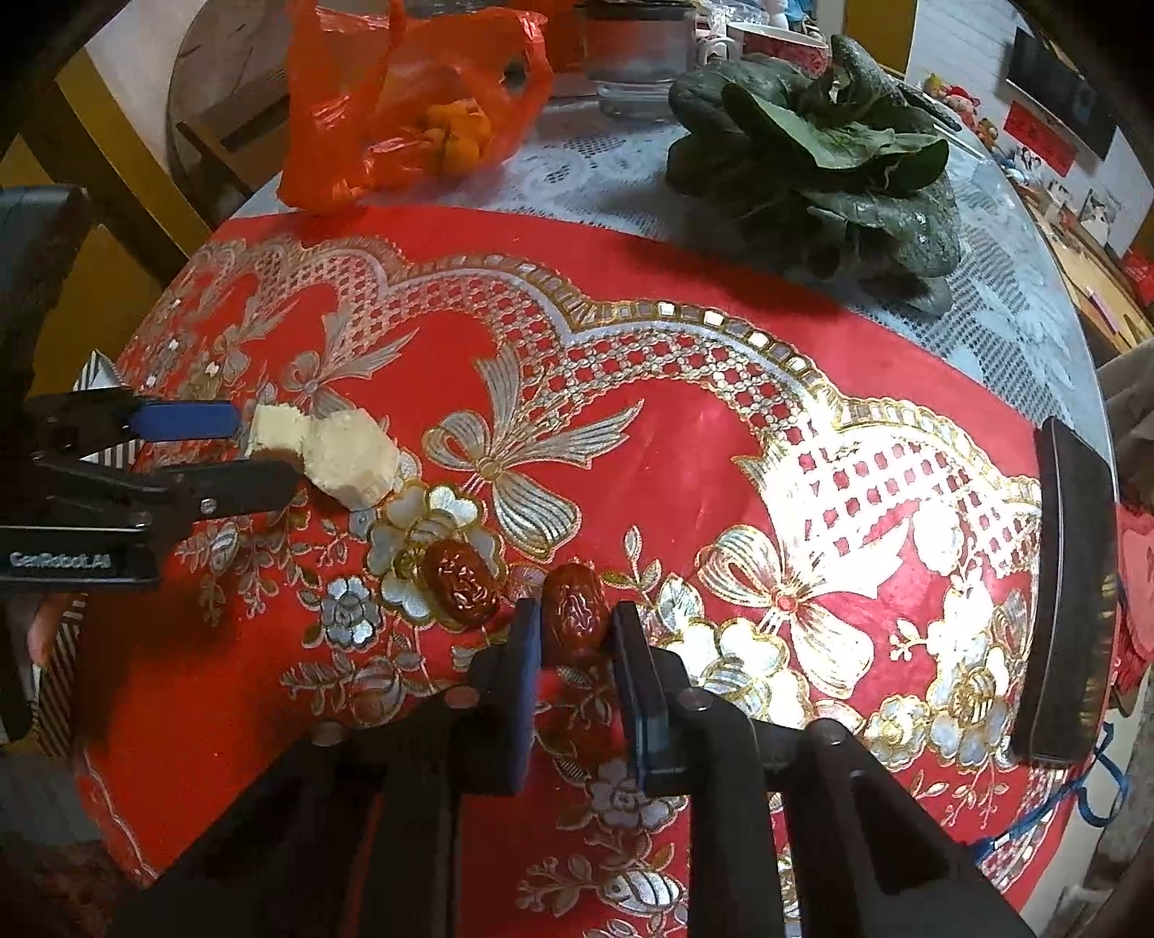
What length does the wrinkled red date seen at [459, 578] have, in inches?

1.1 inches end to end.

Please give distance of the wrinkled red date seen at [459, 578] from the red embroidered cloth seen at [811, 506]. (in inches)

About 4.5 inches apart.

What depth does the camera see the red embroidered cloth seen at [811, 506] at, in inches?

The red embroidered cloth seen at [811, 506] sits about 5.2 inches away.

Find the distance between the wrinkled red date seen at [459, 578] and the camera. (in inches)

Roughly 4.9 inches from the viewpoint.

